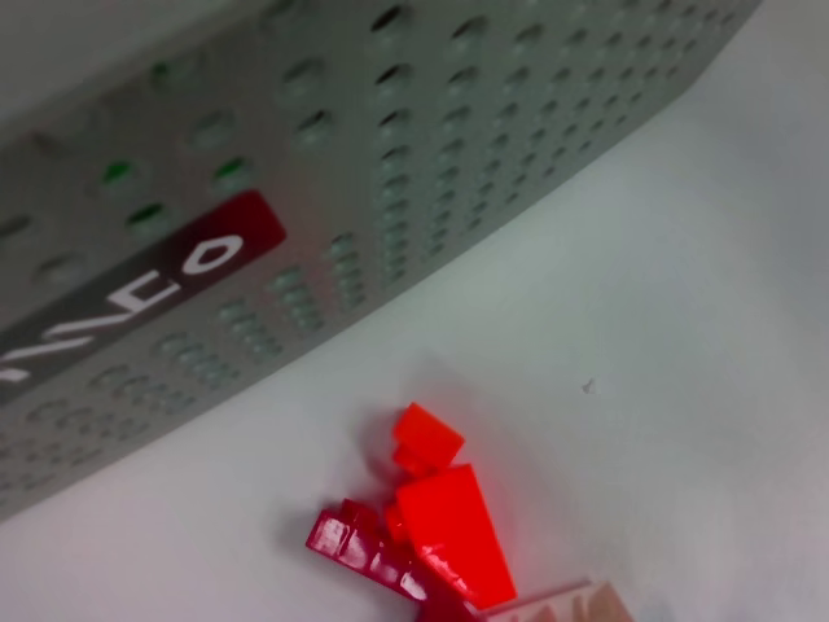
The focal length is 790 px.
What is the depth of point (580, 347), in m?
0.205
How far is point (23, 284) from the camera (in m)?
0.081
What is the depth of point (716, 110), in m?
0.218
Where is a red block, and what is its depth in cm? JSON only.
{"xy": [442, 508], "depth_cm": 18.2}
